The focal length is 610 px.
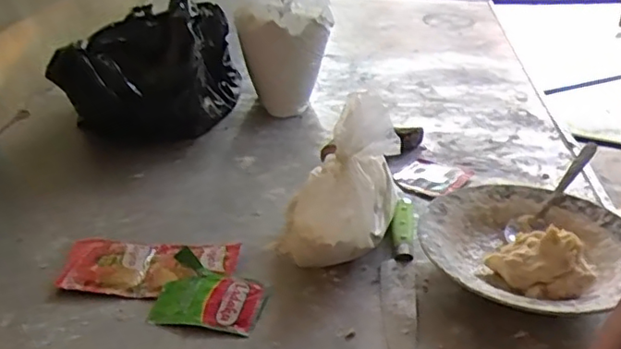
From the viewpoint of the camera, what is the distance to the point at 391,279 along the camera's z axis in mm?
561

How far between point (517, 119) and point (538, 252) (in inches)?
16.42

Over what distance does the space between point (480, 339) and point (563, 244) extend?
0.357 feet

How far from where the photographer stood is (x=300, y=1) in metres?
0.89

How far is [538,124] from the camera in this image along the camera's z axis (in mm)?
884

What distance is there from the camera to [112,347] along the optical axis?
483 millimetres

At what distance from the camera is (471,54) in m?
1.13

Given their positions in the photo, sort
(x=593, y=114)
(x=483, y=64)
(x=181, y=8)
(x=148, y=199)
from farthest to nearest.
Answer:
(x=593, y=114), (x=483, y=64), (x=181, y=8), (x=148, y=199)

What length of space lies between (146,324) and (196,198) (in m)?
0.20

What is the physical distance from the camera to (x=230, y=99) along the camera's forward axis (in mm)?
931

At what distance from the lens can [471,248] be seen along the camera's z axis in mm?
592

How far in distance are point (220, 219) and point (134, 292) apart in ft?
0.45

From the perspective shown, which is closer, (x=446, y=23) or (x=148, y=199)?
(x=148, y=199)

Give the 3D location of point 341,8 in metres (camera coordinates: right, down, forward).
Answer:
(0.061, -0.329, 1.215)

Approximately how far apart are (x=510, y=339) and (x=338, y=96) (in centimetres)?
56.5

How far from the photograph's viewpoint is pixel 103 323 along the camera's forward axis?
507mm

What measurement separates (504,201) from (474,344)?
19.6 centimetres

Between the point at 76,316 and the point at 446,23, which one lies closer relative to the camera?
the point at 76,316

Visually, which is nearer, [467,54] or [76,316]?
[76,316]

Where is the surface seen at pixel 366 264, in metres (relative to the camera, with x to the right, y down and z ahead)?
(0.053, 0.085, 0.578)

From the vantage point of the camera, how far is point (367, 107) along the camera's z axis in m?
0.47

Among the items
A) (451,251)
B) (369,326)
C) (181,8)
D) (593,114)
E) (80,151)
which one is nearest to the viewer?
(369,326)

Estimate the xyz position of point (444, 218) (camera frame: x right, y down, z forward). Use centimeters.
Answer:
(13.3, 4.3, 60.3)
